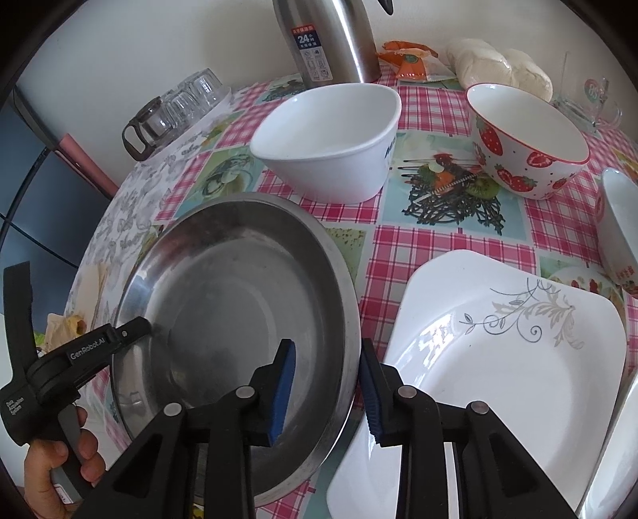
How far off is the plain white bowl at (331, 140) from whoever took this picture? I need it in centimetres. 21.2 centimetres.
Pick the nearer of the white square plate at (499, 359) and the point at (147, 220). The white square plate at (499, 359).
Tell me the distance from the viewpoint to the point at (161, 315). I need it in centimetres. 19.4 centimetres.
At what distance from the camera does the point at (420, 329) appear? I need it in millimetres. 114 millimetres.
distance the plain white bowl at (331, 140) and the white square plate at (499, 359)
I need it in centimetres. 22.9 centimetres.
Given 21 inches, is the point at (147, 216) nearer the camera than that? Yes.
